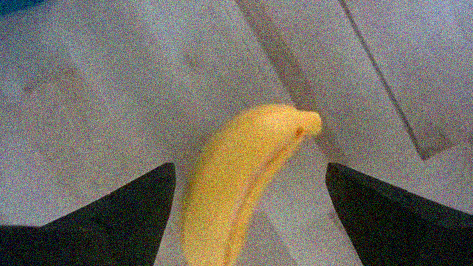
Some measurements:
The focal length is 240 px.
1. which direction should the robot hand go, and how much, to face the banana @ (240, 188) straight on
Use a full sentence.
In the plane perpendicular to the gripper's axis, the tool must move to align with the banana @ (240, 188) by 0.8 centimeters left and 0.3 centimeters down.
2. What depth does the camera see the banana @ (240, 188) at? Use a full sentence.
In this image, the depth of the banana @ (240, 188) is roughly 10.4 centimeters.
